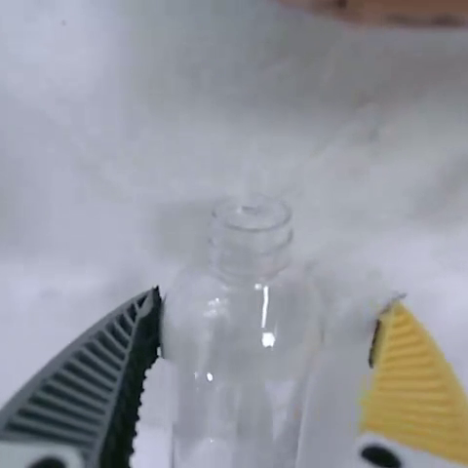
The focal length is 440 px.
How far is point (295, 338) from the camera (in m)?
0.13
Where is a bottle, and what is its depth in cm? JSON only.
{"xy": [241, 333], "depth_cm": 12.9}
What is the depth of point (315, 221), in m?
0.12
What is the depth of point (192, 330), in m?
0.13
